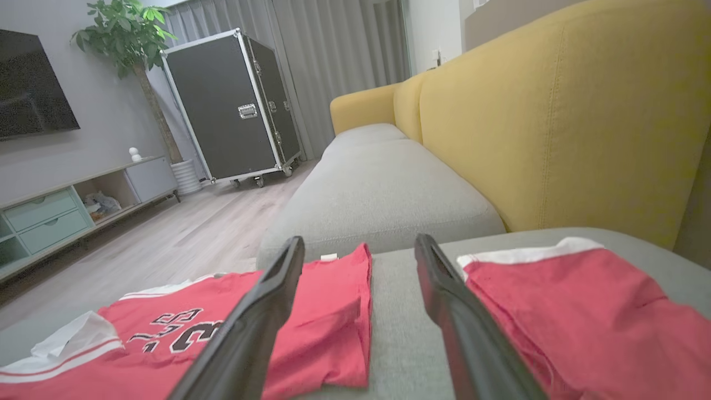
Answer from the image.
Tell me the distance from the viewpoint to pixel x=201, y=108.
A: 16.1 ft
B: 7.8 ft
B
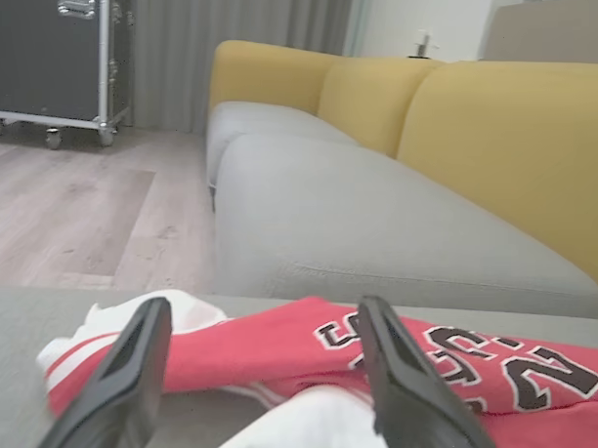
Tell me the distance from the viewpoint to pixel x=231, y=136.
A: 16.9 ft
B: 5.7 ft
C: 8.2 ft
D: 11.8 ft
B
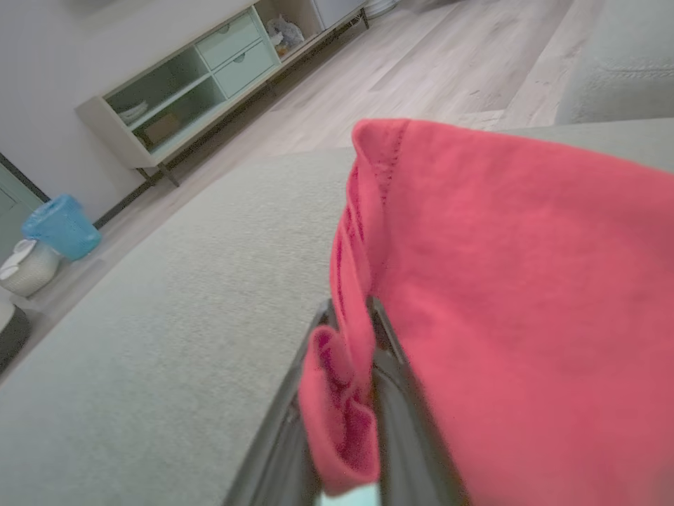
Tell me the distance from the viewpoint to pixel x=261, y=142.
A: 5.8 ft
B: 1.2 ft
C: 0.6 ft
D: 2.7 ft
A
